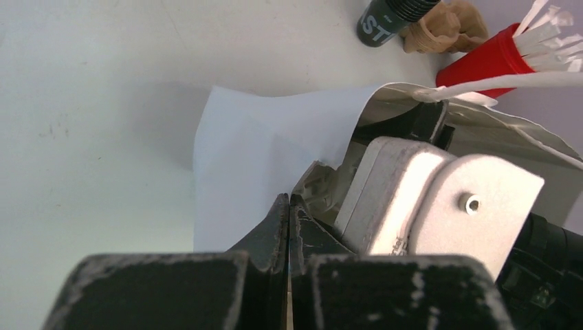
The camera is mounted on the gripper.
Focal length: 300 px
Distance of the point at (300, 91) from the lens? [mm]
About 464 mm.
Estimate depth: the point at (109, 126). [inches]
Approximately 13.3 in.
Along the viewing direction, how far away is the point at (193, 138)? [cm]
About 37.4 cm.
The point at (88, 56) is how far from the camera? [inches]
13.7 in from the camera.
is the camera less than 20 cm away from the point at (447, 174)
yes
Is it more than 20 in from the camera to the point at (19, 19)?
no
